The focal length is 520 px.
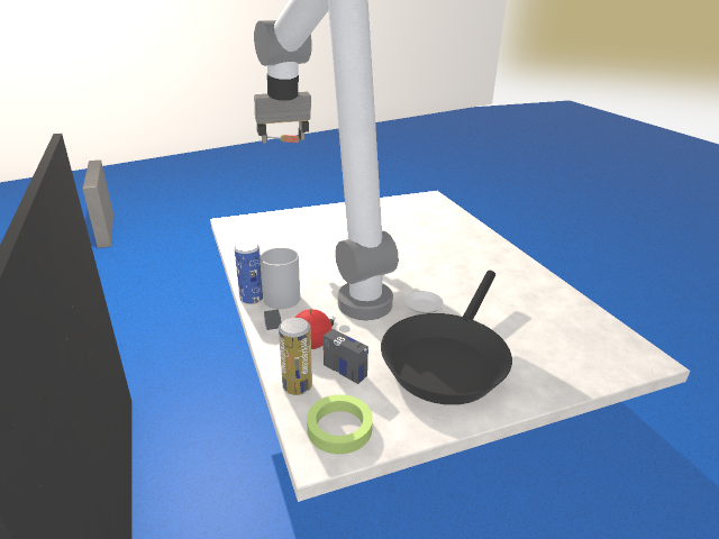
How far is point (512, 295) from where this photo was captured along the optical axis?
1216 millimetres

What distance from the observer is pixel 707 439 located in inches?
65.89

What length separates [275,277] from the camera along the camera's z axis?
3.642 feet

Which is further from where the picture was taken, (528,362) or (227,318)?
(227,318)

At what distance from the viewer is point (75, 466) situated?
0.92 metres

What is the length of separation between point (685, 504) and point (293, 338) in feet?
4.31

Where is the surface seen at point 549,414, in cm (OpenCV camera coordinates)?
(32.6, 24.9, 89.2)

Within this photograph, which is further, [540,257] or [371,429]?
[540,257]

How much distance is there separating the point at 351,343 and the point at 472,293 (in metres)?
0.41

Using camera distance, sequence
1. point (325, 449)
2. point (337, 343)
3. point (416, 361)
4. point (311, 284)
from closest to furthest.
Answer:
point (325, 449), point (337, 343), point (416, 361), point (311, 284)

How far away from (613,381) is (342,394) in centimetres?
50.5

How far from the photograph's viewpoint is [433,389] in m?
0.93

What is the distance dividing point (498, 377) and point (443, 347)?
5.31 inches

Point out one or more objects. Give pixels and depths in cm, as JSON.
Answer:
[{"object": "mug", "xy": [280, 277], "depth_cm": 111.0}, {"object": "can", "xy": [248, 272], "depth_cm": 112.1}, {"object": "bowl", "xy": [424, 301], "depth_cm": 118.0}]

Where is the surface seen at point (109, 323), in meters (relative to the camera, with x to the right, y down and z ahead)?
(-0.756, 0.165, 1.577)

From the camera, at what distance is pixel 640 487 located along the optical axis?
4.951 ft

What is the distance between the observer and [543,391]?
0.94 metres

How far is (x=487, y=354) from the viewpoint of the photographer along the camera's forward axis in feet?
3.32
